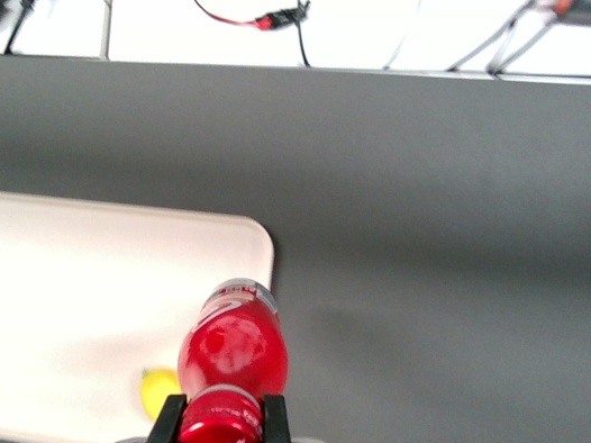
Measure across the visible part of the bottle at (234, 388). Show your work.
Physical size ≈ 4.3 cm
Opposite edges: (180, 387), (283, 390)
Size in pixels = sqrt((283 - 180)^2 + (390 - 387)^2) = 103 px
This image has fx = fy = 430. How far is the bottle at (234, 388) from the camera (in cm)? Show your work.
Distance = focal length * physical size / size in pixels = 430 * 4.3 / 103 = 18.0 cm
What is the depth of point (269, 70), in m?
0.465
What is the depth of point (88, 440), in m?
0.466
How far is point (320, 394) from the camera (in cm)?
44.6
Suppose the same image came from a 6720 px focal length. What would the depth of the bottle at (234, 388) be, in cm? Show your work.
Distance = focal length * physical size / size in pixels = 6720 * 4.3 / 103 = 280.5 cm
